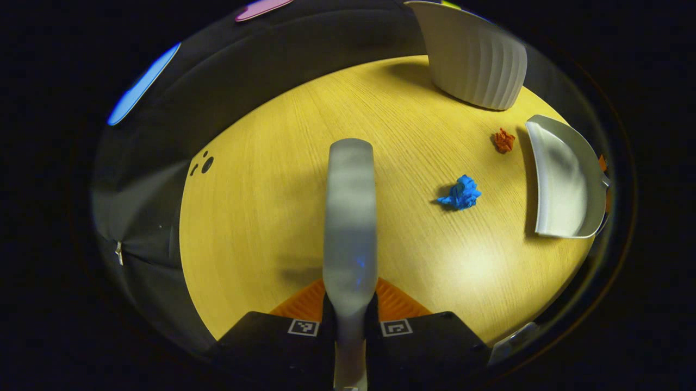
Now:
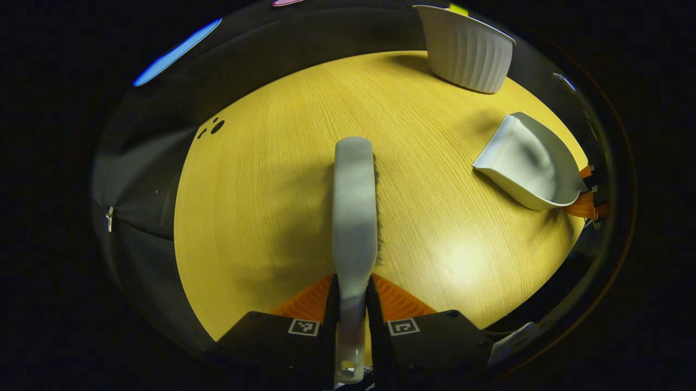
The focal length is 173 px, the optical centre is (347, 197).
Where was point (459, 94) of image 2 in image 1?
[468, 114]
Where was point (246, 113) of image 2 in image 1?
[236, 148]
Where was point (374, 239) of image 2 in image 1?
moved
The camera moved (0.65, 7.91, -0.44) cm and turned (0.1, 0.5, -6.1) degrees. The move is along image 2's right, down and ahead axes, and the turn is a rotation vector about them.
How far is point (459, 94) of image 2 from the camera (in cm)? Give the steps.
Same point in image 1: (468, 114)
Lens distortion: too large to triangulate
Depth ≈ 21.0 cm
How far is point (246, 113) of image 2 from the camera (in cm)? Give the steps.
Same point in image 1: (236, 148)
Lens distortion: too large to triangulate
Depth ≈ 31.8 cm
